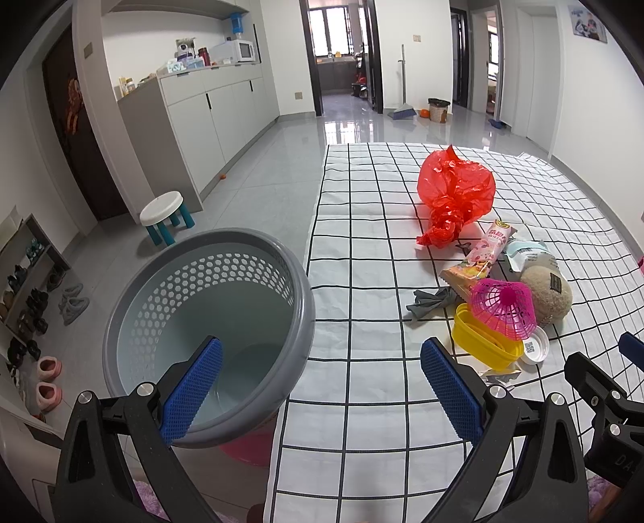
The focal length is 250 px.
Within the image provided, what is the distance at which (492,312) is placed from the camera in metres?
0.195

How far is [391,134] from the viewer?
196.6cm

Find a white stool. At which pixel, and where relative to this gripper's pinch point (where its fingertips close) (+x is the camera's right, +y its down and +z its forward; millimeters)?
(165, 213), offset (-749, -301, 854)

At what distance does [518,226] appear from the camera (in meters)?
0.286

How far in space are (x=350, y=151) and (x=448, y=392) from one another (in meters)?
0.530

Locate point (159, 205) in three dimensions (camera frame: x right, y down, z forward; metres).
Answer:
(-0.819, -0.320, 1.020)

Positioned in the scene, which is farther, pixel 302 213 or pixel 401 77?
pixel 401 77

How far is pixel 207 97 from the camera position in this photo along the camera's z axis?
1167mm

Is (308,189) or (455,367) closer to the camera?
(455,367)

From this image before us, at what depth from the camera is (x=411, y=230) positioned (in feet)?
0.995

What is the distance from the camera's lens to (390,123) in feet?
7.335

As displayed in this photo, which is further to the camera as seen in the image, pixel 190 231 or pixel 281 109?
pixel 281 109

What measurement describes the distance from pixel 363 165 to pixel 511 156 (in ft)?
1.513

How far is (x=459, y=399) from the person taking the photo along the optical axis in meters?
0.070

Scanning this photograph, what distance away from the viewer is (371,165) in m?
0.451

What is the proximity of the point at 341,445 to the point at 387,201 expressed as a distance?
32.1 cm

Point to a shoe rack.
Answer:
(28, 289)

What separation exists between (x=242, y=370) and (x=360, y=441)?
0.341 m

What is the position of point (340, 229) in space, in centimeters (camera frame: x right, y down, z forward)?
(2.3, -5.2, 31.4)
